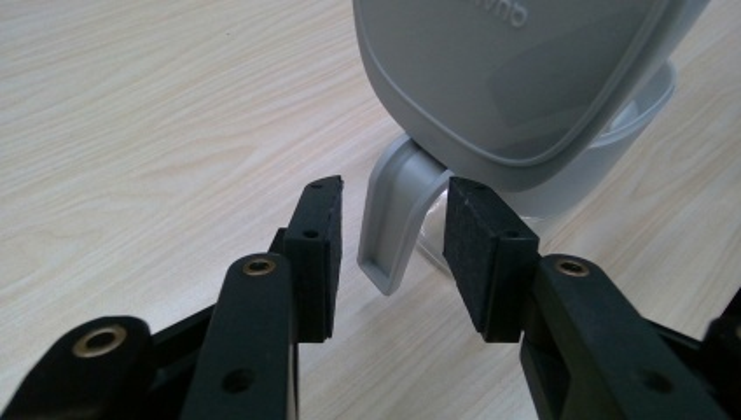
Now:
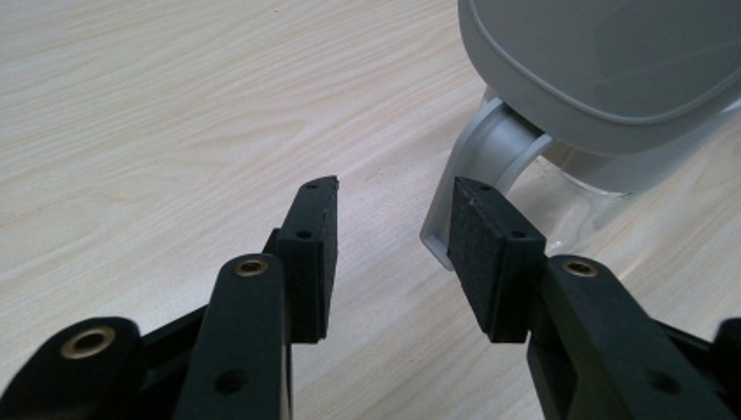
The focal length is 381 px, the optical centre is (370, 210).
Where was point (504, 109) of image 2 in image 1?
[413, 144]
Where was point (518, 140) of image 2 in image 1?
[427, 173]
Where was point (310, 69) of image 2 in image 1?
[260, 92]
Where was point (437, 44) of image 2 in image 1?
hidden
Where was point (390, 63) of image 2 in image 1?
[340, 83]
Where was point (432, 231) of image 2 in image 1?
[367, 257]
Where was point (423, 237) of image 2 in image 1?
[360, 263]
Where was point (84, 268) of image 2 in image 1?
[24, 310]
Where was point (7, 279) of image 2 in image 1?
out of view
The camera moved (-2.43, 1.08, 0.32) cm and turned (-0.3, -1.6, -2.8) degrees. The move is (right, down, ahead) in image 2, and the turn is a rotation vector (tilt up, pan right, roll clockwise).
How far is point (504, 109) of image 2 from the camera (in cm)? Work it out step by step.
In image 1: (413, 144)
Lens distortion: small
With the camera's turn undone = (413, 144) rotated by (0.3, 1.6, 2.8) degrees = (427, 144)
Disparity in x = 427 - 504 = -77 px
Pixels from centre = 427 - 370 = 57 px
Depth = (focal length · move right - pixels from centre · move ahead) / disparity = (381 · (-2.43) - 57 · 0.32) / (-77) = (-925.83 - 18.24) / (-77) = -944.07 / (-77) = 12.3 cm
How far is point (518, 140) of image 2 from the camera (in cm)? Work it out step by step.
In image 1: (427, 173)
Lens distortion: small
With the camera's turn undone = (427, 173) rotated by (0.3, 1.6, 2.8) degrees = (440, 174)
Disparity in x = 440 - 518 = -78 px
Pixels from centre = 440 - 370 = 70 px
Depth = (focal length · move right - pixels from centre · move ahead) / disparity = (381 · (-2.43) - 70 · 0.32) / (-78) = (-925.83 - 22.4) / (-78) = -948.23 / (-78) = 12.2 cm
